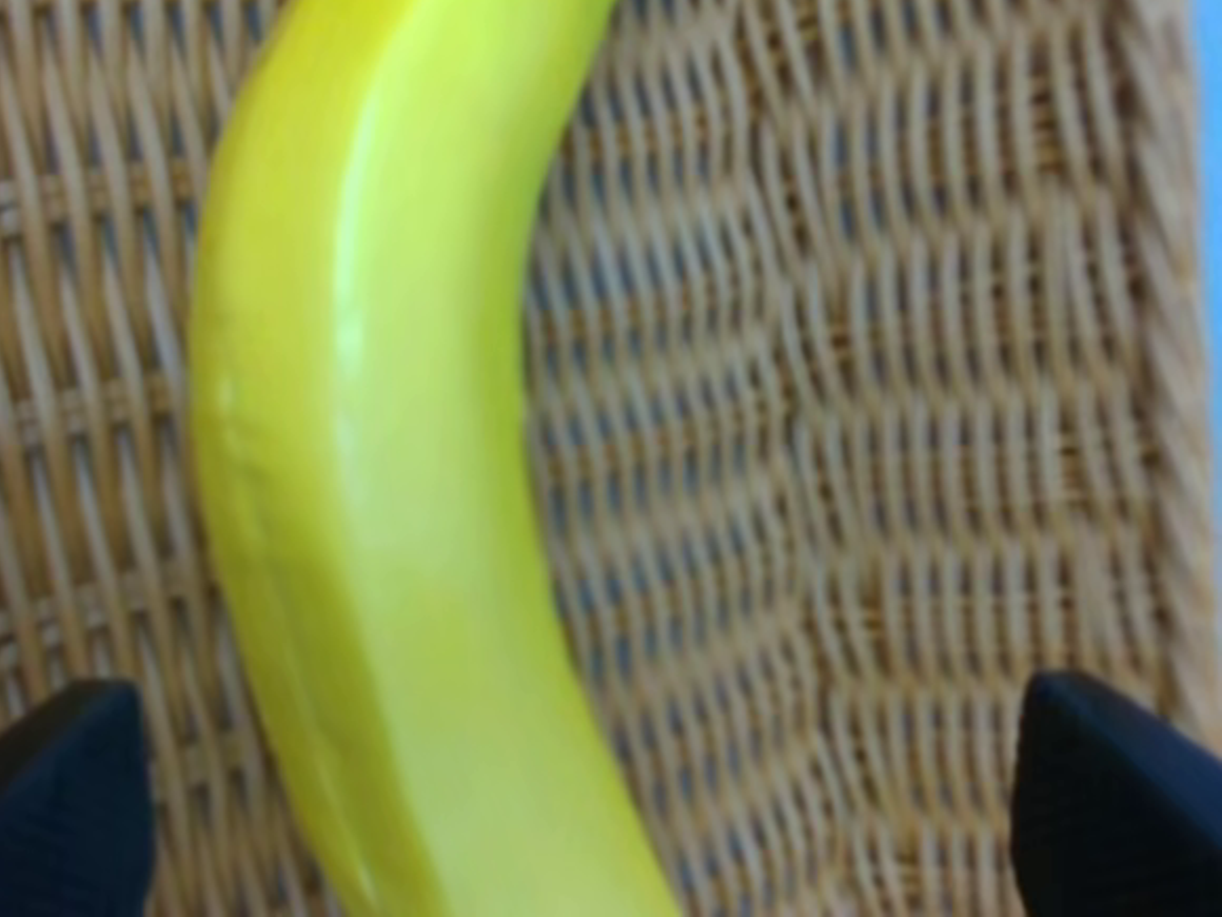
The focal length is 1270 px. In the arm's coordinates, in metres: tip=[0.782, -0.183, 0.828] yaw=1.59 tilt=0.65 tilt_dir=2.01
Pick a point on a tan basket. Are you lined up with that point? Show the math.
Tan basket: at (864, 315)
Where the gripper would land if lowered straight down: (476, 679)
Gap right in the picture ~ 0.083 m
Gap up in the picture ~ 0.034 m
Picture right, in the arm's axes = (cos(yaw), sin(yaw)) = (cos(1.59), sin(1.59)) = (-0.019, 1.000)
Picture up, in the arm's axes = (-sin(yaw), cos(yaw)) = (-1.000, -0.019)
Move = gap right * picture right + gap up * picture up = 0.083 * (-0.019, 1.000) + 0.034 * (-1.000, -0.019) = (-0.036, 0.082) m
Target = tip + move = (0.782, -0.183) + (-0.036, 0.082) = (0.746, -0.101) m
Length of the move = sqrt((-0.036)**2 + 0.082**2) = 0.090 m
Lined up (within 0.02 m)? 0.090 >= 0.02, so no
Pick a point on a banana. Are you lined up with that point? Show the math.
Banana: at (405, 104)
Where the gripper would land if lowered straight down: (476, 679)
Gap right in the picture ~ -0.004 m
Gap up in the picture ~ 0.060 m
Picture right, in the arm's axes = (cos(yaw), sin(yaw)) = (cos(1.59), sin(1.59)) = (-0.019, 1.000)
Picture up, in the arm's axes = (-sin(yaw), cos(yaw)) = (-1.000, -0.019)
Move = gap right * picture right + gap up * picture up = -0.004 * (-0.019, 1.000) + 0.060 * (-1.000, -0.019) = (-0.060, -0.005) m
Target = tip + move = (0.782, -0.183) + (-0.060, -0.005) = (0.722, -0.188) m
Length of the move = sqrt((-0.060)**2 + (-0.005)**2) = 0.060 m
Lined up (within 0.02 m)? 0.060 >= 0.02, so no
